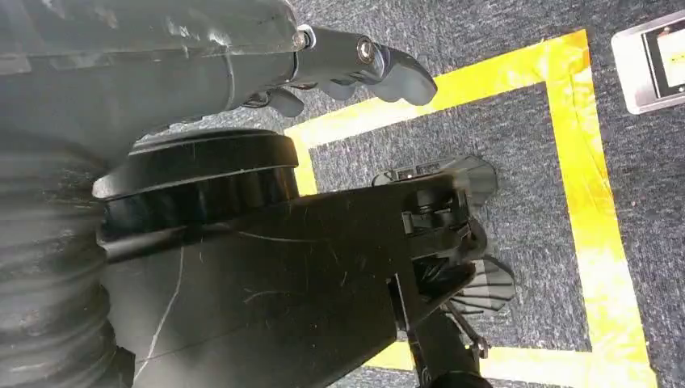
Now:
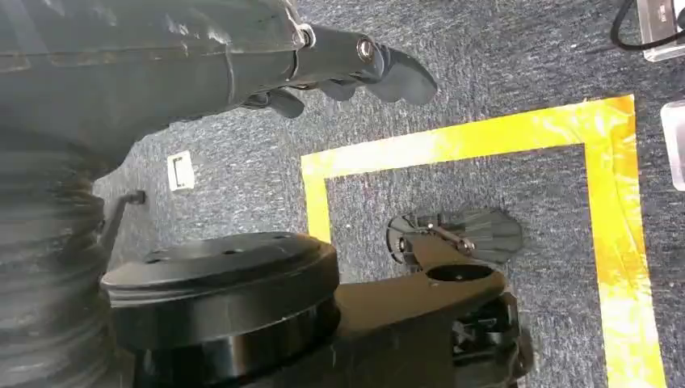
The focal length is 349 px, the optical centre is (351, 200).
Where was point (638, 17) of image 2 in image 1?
out of view
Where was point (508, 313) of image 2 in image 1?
[457, 197]
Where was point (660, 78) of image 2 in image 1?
[608, 10]
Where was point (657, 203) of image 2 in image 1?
[615, 129]
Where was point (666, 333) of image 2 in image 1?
[631, 249]
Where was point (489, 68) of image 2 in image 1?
[452, 20]
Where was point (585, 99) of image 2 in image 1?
[542, 39]
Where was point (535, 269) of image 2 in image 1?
[511, 207]
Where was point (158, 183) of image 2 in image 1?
hidden
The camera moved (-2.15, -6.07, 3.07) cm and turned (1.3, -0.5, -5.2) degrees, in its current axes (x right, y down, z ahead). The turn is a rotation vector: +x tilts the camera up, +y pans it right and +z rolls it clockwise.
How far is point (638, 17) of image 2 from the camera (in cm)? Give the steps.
In image 1: out of view, so can't triangulate
Depth ≈ 46.6 cm
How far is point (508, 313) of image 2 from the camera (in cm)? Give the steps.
In image 1: (457, 197)
Lens distortion: small
With the camera's turn undone = (457, 197) rotated by (-1.3, 0.5, 5.2) degrees = (460, 215)
Shift in y = 215 - 313 = -98 px
Pixels from centre = 215 - 200 = 15 px
Depth = (focal length × move down - pixels from centre × move ahead) / shift = (349 × (-6.07) - 15 × 3.07) / (-98) = (-2118.43 - 46.05) / (-98) = -2164.48 / (-98) = 22.1 cm
